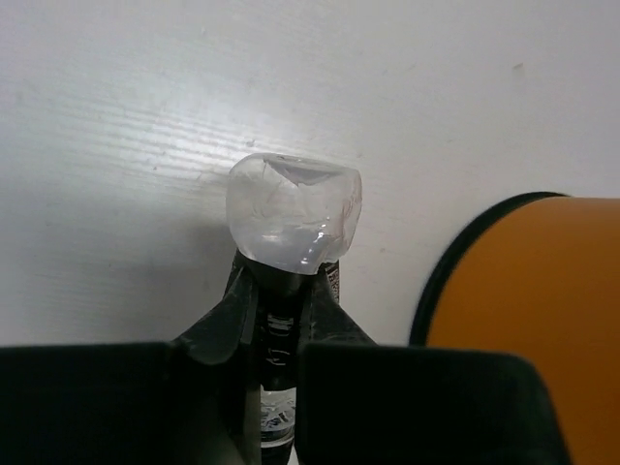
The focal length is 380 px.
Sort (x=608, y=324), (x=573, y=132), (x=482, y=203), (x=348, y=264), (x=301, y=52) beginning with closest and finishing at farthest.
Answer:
1. (x=608, y=324)
2. (x=301, y=52)
3. (x=348, y=264)
4. (x=482, y=203)
5. (x=573, y=132)

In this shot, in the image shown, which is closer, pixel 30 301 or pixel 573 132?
pixel 30 301

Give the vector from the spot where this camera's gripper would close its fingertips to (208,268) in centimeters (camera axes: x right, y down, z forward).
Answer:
(-4.6, 0.1, 5.9)

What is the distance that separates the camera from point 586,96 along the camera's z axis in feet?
0.948

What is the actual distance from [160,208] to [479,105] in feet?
0.707

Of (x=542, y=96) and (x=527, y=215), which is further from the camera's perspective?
(x=542, y=96)

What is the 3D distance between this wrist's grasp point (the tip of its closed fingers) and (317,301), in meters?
0.044

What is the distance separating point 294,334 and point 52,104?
155 mm

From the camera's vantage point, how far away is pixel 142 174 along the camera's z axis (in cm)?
19.2

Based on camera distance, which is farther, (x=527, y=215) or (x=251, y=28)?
(x=527, y=215)

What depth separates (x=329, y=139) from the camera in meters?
0.223

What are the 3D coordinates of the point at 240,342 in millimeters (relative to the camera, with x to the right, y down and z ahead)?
(-13, 22, 79)

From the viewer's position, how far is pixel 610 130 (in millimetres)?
303

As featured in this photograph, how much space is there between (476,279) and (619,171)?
19.3 centimetres

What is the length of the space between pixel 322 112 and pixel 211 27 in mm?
73

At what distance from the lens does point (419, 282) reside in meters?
0.256

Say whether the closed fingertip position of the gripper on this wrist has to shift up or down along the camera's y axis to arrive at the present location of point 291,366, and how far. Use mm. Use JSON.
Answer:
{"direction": "down", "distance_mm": 27}

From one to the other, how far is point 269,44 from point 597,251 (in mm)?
200

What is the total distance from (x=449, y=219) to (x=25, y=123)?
9.71 inches

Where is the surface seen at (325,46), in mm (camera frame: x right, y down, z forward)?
(13, -108, 215)

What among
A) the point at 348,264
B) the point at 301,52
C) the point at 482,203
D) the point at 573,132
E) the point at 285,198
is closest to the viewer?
the point at 285,198

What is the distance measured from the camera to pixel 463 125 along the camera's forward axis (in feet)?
0.831

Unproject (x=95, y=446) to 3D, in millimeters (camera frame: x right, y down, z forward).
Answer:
(-17, 17, 31)

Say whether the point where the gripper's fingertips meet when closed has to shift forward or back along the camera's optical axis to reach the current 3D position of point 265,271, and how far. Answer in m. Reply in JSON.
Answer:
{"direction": "back", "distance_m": 0.021}

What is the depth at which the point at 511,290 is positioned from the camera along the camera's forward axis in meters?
0.211

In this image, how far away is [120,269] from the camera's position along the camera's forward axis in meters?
0.193

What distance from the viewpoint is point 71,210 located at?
18.3 cm
